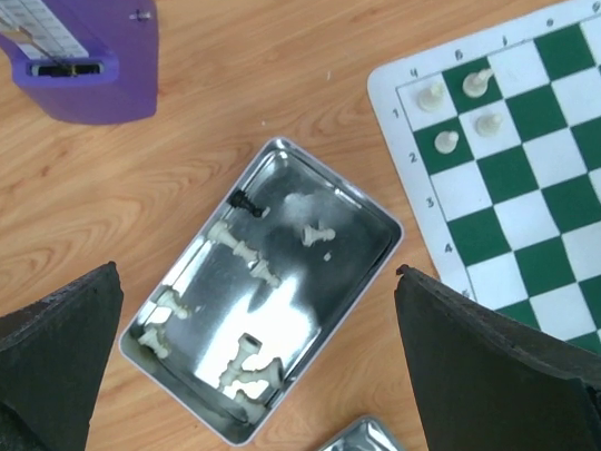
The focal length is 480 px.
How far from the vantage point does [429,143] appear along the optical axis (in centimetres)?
38.0

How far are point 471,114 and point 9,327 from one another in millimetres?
363

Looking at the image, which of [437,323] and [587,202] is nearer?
[437,323]

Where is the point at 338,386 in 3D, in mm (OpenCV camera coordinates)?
(28, 123, 371)

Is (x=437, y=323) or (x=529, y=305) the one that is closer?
(x=437, y=323)

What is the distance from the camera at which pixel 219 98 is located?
1.269 ft

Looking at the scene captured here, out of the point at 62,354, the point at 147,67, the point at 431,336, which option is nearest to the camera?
the point at 62,354

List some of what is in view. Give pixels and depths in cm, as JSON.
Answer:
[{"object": "metal tin", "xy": [340, 283], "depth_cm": 37.5}]

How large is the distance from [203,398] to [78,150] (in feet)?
0.734

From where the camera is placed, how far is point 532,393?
0.079 metres

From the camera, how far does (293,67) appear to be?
1.271 feet

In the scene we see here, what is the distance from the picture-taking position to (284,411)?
1.214 ft

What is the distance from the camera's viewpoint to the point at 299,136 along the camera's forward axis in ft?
1.260

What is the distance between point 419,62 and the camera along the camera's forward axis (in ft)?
1.262

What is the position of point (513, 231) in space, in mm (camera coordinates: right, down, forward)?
(159, 4, 374)

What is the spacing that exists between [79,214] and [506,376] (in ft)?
1.211

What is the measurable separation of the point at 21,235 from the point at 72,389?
1.081ft

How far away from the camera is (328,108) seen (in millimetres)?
385
